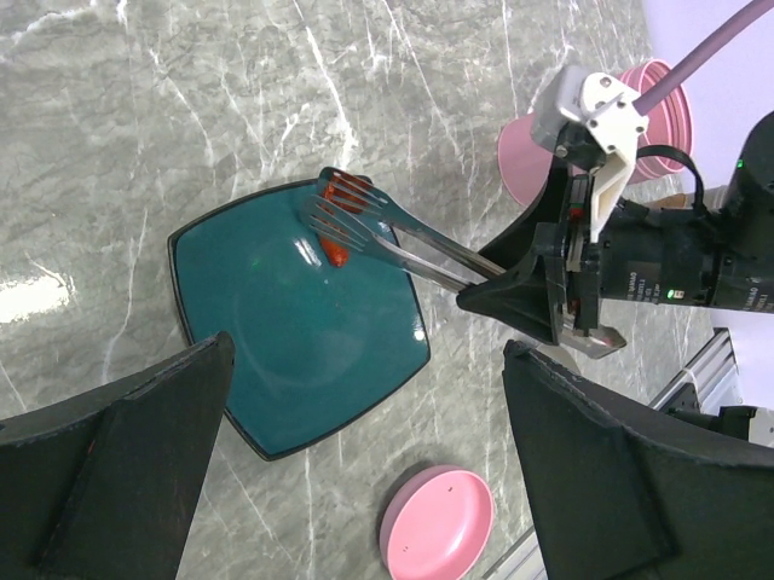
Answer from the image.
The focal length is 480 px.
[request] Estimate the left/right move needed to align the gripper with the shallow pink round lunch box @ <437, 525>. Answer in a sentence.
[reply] The left/right displacement of the shallow pink round lunch box @ <437, 525> relative to the tool tip is 5.3 cm right.
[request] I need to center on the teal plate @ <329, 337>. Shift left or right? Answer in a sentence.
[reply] Aligning the TCP with the teal plate requires a shift to the left.
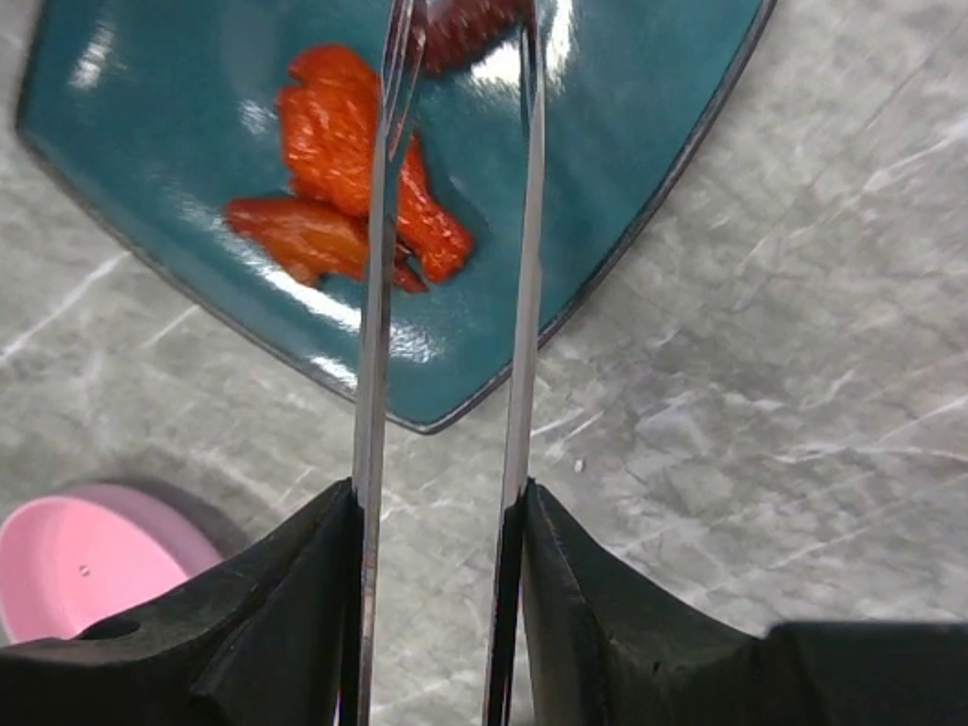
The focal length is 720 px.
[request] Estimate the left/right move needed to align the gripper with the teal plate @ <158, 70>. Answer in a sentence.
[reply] The left/right displacement of the teal plate relative to the tool tip is 8.8 cm left.
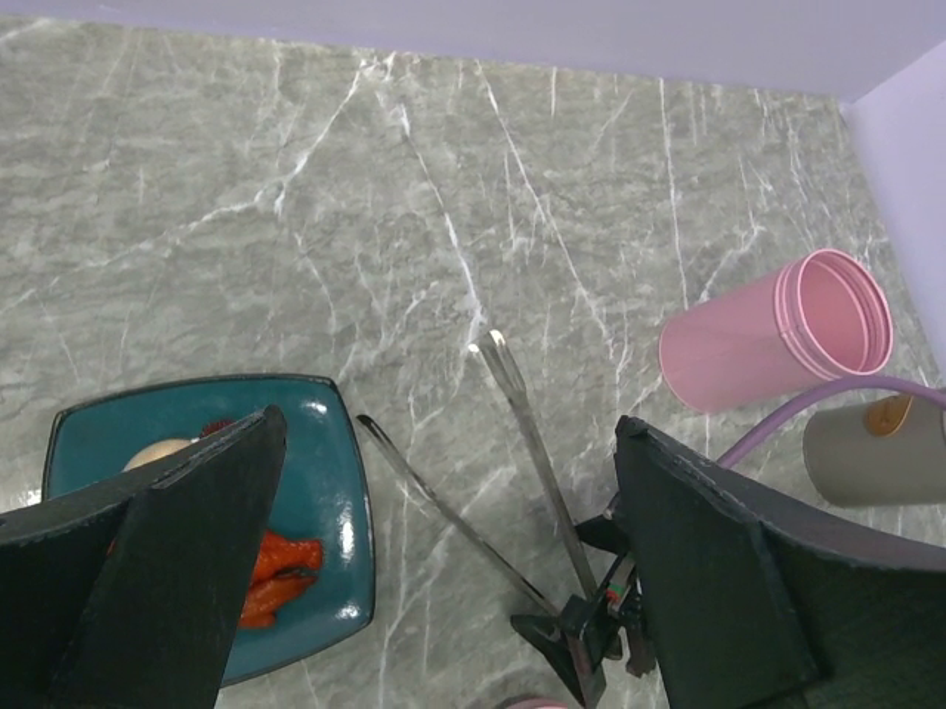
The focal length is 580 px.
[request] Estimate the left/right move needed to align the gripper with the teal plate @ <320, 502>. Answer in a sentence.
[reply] The left/right displacement of the teal plate relative to the tool tip is 9.8 cm left.
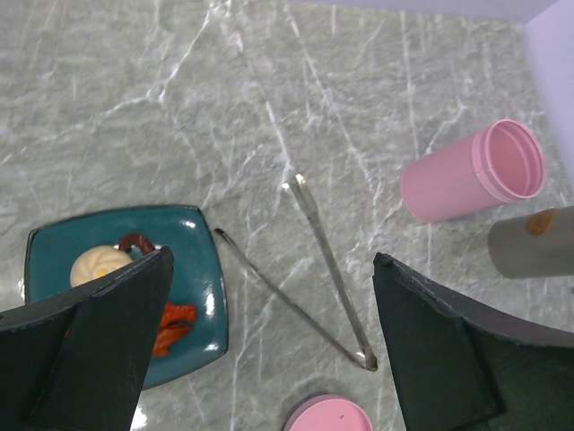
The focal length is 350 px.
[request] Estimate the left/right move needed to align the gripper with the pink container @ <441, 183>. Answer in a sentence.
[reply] The left/right displacement of the pink container @ <441, 183> relative to the tool tip is 21.6 cm right.
